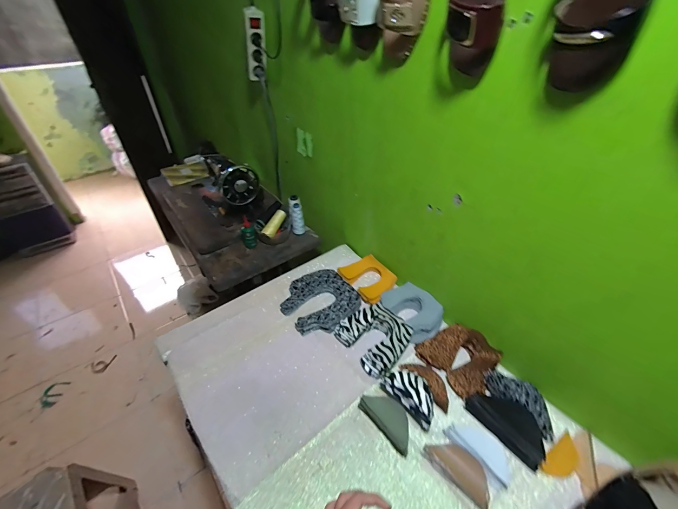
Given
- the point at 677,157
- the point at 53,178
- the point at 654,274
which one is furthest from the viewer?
the point at 53,178

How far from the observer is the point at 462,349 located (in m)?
0.743

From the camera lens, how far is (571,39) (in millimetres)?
363

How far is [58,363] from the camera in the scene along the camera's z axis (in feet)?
4.824

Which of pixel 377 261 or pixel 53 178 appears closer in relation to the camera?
pixel 377 261

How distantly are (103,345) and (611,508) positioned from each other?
1955mm

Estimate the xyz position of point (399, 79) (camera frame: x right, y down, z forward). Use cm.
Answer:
(12.0, -34.8, 61.6)

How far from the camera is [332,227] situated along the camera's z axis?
1082mm

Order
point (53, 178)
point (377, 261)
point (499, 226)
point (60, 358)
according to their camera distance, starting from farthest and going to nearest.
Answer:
point (53, 178) > point (60, 358) > point (377, 261) > point (499, 226)

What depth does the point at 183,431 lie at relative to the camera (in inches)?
49.28

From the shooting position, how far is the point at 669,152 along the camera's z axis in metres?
0.375

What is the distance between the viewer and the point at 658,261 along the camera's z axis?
18.07 inches

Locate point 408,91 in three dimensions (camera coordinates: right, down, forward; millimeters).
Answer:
(138, -322, 615)

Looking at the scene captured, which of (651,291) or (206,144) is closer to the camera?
(651,291)

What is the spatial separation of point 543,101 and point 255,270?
834mm

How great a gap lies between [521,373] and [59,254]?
8.683 feet

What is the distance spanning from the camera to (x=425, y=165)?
26.36 inches

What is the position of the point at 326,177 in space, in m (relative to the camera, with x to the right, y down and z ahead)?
(-0.044, -0.257, 1.035)

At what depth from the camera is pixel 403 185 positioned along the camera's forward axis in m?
0.753

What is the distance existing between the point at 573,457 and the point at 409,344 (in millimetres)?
356

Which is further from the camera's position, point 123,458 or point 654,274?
point 123,458

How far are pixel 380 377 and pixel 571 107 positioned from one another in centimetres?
58.9

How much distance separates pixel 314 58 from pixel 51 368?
1.771m
